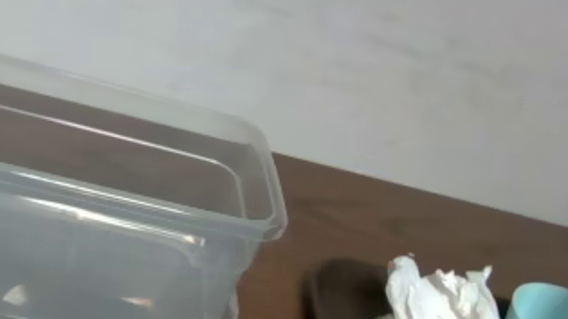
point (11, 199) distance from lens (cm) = 25.2
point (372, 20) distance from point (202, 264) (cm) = 38.1
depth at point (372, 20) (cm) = 60.2
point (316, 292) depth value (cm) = 40.8
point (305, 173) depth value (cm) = 62.0
